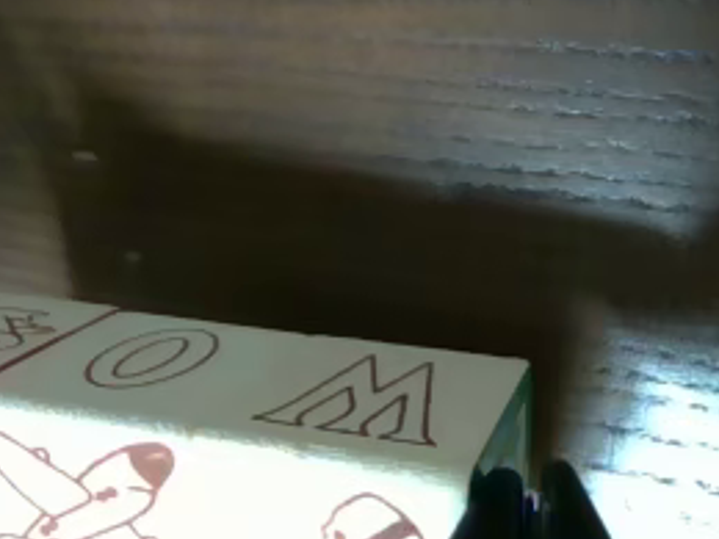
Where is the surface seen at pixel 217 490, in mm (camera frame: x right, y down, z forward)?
(-14, 23, 100)

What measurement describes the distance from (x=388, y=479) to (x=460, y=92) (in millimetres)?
51

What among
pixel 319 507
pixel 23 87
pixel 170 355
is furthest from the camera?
pixel 23 87

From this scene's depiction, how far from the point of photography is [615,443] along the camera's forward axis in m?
0.118

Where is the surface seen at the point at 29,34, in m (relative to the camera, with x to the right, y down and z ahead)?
(-0.052, -0.038, 0.152)

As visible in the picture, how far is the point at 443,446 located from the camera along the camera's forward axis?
0.095 metres

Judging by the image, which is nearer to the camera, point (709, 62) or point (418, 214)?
point (709, 62)

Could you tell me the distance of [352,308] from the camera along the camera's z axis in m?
0.134

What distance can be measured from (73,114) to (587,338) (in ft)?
0.297

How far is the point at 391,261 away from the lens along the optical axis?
0.420 feet

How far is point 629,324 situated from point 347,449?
41mm

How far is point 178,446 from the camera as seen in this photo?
10.1 cm

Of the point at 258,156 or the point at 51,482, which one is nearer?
the point at 51,482

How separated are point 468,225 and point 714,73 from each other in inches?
1.50

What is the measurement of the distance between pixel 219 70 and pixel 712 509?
0.092 m

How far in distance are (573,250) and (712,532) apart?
0.042 metres

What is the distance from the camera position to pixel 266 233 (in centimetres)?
13.8

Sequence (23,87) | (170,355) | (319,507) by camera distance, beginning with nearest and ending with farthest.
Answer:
1. (319,507)
2. (170,355)
3. (23,87)

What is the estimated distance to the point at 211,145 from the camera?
0.139 m

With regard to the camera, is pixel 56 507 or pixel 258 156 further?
pixel 258 156

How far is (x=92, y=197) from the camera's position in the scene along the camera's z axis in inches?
6.10

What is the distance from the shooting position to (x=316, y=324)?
0.138m

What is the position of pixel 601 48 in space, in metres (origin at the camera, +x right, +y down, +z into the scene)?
(0.029, -0.027, 0.104)
